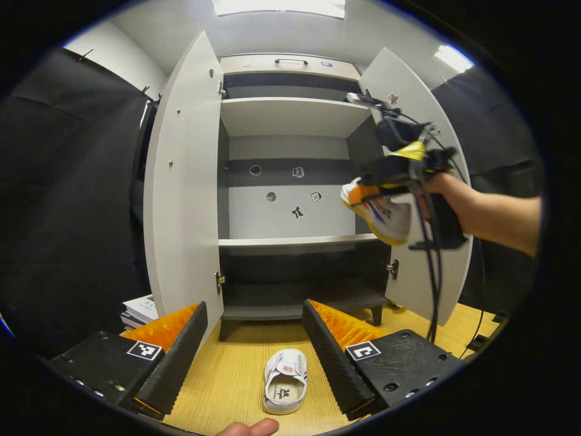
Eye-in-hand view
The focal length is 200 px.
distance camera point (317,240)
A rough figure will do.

Measured from the camera, point (317,240) is 45 centimeters away.

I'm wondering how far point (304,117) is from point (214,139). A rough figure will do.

Measured point to point, point (214,139) and point (304,117) are 33 centimeters apart.

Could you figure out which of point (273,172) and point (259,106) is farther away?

Of point (273,172) and point (259,106), the more distant from the viewpoint is point (273,172).

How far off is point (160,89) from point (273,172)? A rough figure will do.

The Euclidean distance from point (273,172) to point (160,89) measures 112 centimeters.

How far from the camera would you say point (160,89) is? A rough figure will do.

The range from the camera to point (160,89) is 79 centimeters.

